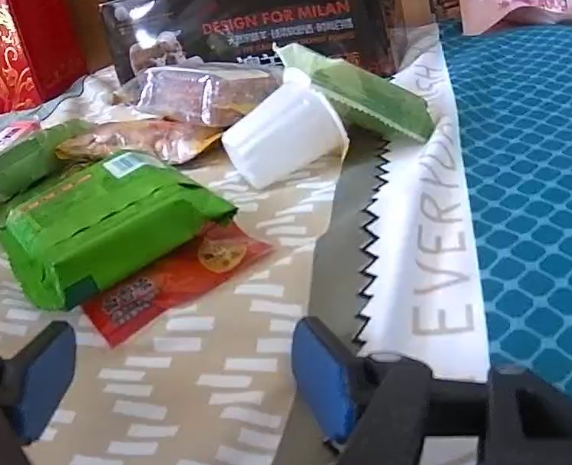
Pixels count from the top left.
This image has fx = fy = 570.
Distance from camera: which is greater, the big green pack located at 102,226 or the white cup located at 283,135?
the white cup
Depth to the red sachet located at 172,282, please. Roughly is fine.
8 inches
I'm checking: pixel 368,207 further than 4 inches from the camera?
yes
